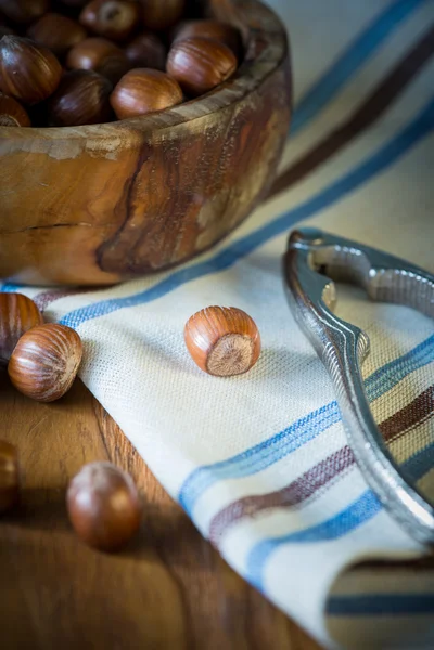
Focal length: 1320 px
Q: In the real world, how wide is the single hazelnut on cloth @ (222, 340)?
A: 19 millimeters
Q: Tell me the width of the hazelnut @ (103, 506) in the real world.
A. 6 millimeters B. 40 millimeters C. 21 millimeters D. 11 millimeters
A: C. 21 millimeters
